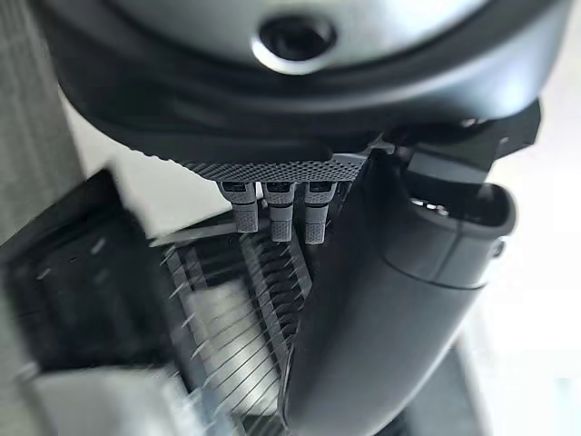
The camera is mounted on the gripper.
Relative to the camera, point x=112, y=22 sits at a depth of 0.040 meters.
Point x=359, y=293 lies at roughly 0.064 meters from the camera.
By my estimate, point x=192, y=157 is 0.071 meters from the camera.
In terms of distance to the camera, between point x=532, y=100 and point x=287, y=291 the larger belongs to point x=287, y=291.
Relative to the camera, point x=354, y=258 sits at a depth of 0.062 meters.
From where the picture was taken, point x=344, y=302 is about 0.068 meters away.
